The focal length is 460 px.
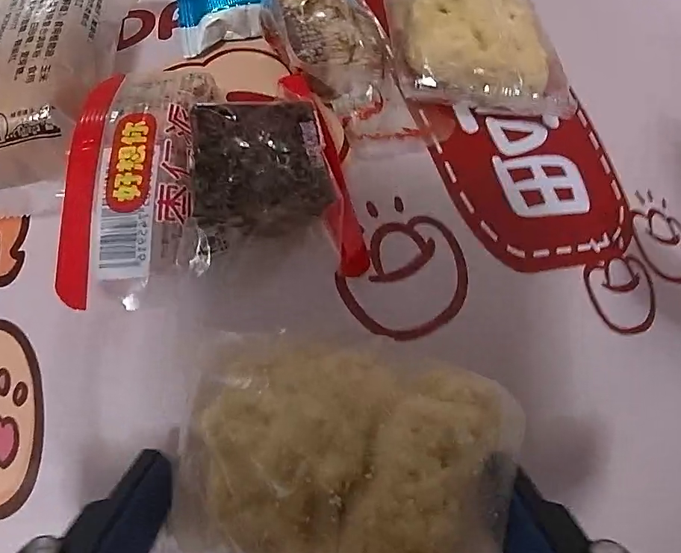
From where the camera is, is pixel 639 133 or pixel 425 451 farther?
pixel 639 133

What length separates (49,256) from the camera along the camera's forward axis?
0.435 feet

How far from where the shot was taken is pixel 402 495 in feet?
0.302

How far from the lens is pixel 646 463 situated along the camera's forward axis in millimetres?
136

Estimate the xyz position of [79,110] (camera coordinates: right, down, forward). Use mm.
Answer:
(-80, -55, 121)

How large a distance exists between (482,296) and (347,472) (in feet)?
0.261

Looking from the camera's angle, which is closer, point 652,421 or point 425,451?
point 425,451

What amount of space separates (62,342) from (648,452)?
0.691 feet

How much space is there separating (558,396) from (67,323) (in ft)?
0.533

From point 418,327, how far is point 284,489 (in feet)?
0.226

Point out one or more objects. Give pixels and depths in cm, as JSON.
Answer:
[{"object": "pale puffed-rice square", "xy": [472, 30], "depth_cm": 15.7}, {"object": "round bench", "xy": [657, 53], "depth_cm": 24.2}, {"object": "nut cake pack", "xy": [323, 25], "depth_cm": 14.6}, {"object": "dark cake", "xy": [203, 182], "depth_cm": 12.2}]

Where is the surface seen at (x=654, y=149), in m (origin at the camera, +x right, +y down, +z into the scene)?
(0.165, -0.073, 0.196)

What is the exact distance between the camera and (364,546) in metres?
0.088

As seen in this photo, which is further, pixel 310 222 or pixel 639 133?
pixel 639 133

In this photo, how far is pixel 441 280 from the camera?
0.148m

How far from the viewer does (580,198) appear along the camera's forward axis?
0.171m

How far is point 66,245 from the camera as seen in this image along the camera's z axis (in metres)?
0.110

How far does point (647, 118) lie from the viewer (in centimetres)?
20.5
